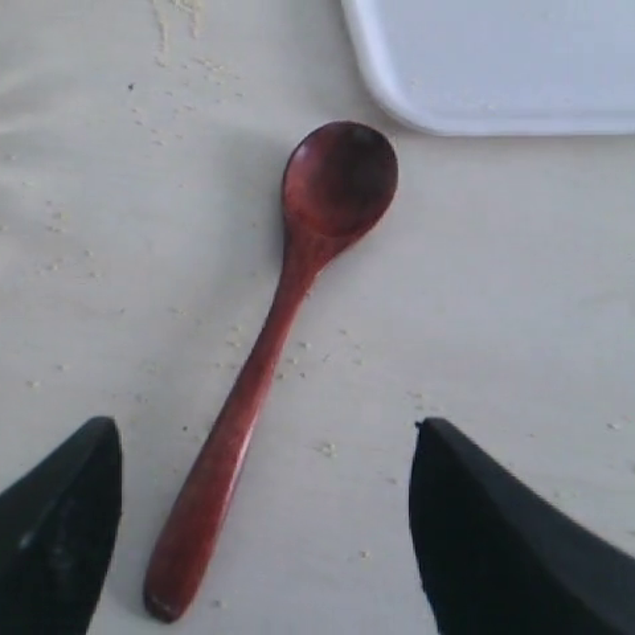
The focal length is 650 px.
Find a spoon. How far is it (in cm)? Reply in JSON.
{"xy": [339, 179], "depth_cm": 25.2}
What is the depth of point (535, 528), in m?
0.081
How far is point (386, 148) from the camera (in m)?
0.258
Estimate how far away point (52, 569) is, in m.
0.082
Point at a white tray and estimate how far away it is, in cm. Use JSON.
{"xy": [454, 66], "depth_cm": 30.8}
